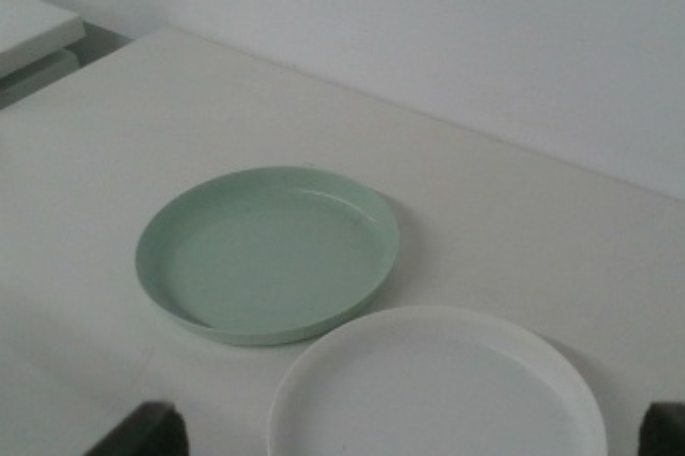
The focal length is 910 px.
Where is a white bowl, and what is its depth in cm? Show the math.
Pixel: (440, 442)
Edges: (268, 444), (606, 444)
Size in the image = 606 - 268 = 338 px
Real size ≈ 18.5 cm
Distance from the camera = focal length * real size / size in the image = 910 * 18.5 / 338 = 49.8 cm
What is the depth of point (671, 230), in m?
0.647
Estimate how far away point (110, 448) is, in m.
0.100
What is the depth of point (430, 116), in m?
0.790
